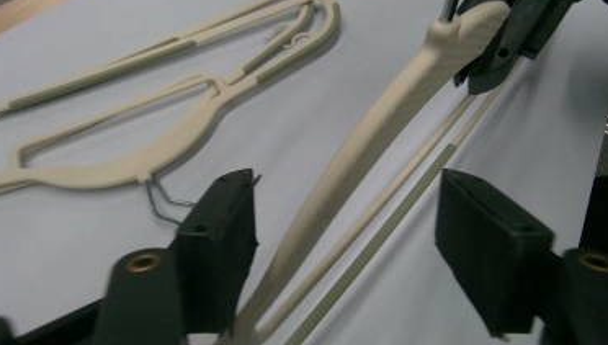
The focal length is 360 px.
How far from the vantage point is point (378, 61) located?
0.977ft

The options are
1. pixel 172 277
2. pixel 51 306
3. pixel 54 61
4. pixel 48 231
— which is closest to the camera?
pixel 172 277

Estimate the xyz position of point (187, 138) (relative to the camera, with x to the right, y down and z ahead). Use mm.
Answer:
(-84, -25, 256)

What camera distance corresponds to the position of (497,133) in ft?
0.818

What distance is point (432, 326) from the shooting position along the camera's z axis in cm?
18.0

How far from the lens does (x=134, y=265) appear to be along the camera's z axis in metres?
0.067

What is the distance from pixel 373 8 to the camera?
0.342m

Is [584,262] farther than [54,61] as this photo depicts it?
No

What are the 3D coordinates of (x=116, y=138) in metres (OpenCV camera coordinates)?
(-0.137, -0.025, 0.261)

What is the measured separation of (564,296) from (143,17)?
39.2 cm

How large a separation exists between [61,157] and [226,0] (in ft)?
0.708

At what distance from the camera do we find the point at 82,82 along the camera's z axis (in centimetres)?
29.0

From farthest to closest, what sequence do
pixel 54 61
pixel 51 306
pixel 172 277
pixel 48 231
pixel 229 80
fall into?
1. pixel 54 61
2. pixel 229 80
3. pixel 48 231
4. pixel 51 306
5. pixel 172 277

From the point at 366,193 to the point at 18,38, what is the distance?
35.3 cm

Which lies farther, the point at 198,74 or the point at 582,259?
the point at 198,74

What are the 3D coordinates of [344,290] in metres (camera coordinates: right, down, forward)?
(0.022, 0.064, 0.192)

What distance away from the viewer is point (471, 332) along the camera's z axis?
177 mm

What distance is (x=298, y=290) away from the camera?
0.193 m

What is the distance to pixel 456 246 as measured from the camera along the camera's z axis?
0.088 m

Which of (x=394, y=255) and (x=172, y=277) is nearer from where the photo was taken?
(x=172, y=277)

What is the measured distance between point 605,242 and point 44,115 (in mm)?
484

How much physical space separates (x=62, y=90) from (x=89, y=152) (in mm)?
73

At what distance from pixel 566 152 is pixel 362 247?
0.160 metres
